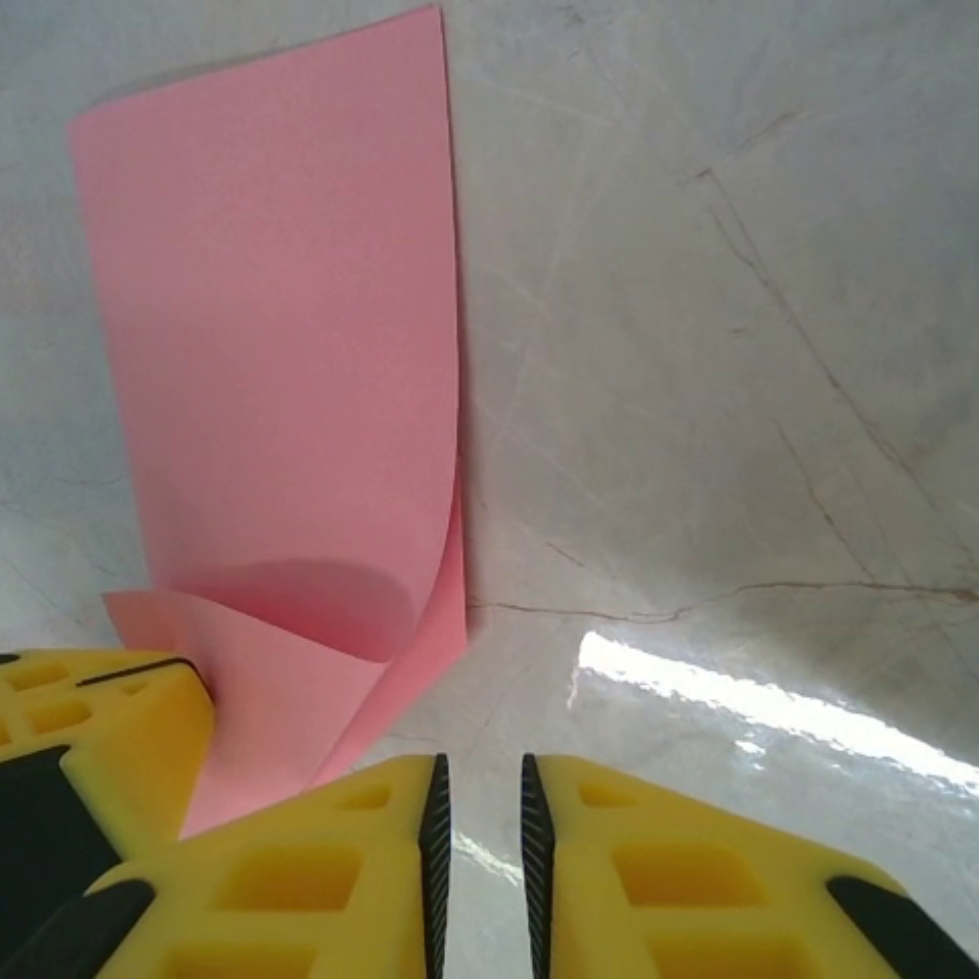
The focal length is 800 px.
Operator: Tell me how much farther the gripper must advance to line up with the salmon-pink paper sheet near x=270, y=198. Use a full sentence.
Robot: Moving straight along its axis, the tool tip reaches the level of the salmon-pink paper sheet near x=270, y=198 after 8.0 cm.
Operator: Follow the gripper's pointing line: does it get within 4 cm of the salmon-pink paper sheet near x=270, y=198?
Robot: No
